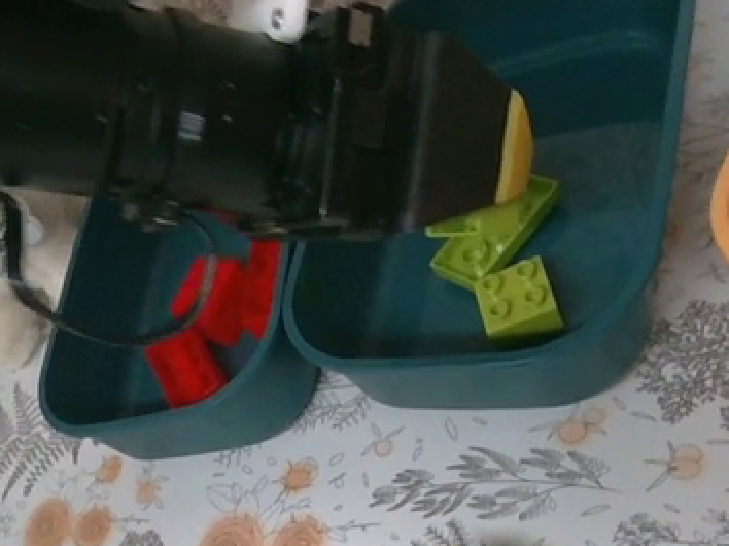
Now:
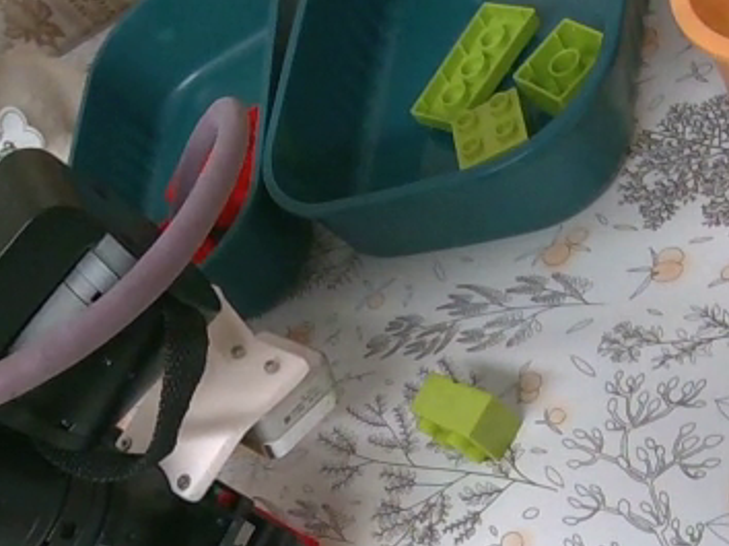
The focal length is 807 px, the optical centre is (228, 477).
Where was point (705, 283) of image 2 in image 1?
[723, 487]
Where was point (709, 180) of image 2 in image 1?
[727, 382]
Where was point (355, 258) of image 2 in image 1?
[362, 399]
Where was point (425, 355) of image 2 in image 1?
[433, 514]
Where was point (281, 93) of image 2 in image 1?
hidden
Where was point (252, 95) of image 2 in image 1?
hidden
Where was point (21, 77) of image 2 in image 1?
hidden
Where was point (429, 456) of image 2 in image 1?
out of view
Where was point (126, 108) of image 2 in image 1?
hidden
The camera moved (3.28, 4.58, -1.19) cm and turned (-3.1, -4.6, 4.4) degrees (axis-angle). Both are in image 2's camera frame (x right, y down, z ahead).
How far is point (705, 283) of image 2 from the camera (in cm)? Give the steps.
Same point in image 1: (723, 487)
Lens distortion: small
Without the rotation = (723, 487) rotated by (3.1, 4.6, -4.4) degrees = (816, 400)
Parallax in y = 400 - 283 = 117 px
Pixels from centre = 400 - 477 = -77 px
Depth = (focal length · move down - pixels from centre · move ahead) / parallax = (807 · 4.58 - (-77) · (-1.19)) / 117 = (3696.06 - 91.63) / 117 = 3604.43 / 117 = 30.8 cm
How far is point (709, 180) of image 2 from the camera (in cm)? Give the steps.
Same point in image 1: (727, 382)
Lens distortion: small
Without the rotation = (727, 382) rotated by (3.1, 4.6, -4.4) degrees = (816, 288)
Parallax in y = 288 - 180 = 108 px
Pixels from centre = 288 - 477 = -189 px
Depth = (focal length · move down - pixels from centre · move ahead) / parallax = (807 · 4.58 - (-189) · (-1.19)) / 108 = (3696.06 - 224.91) / 108 = 3471.15 / 108 = 32.1 cm
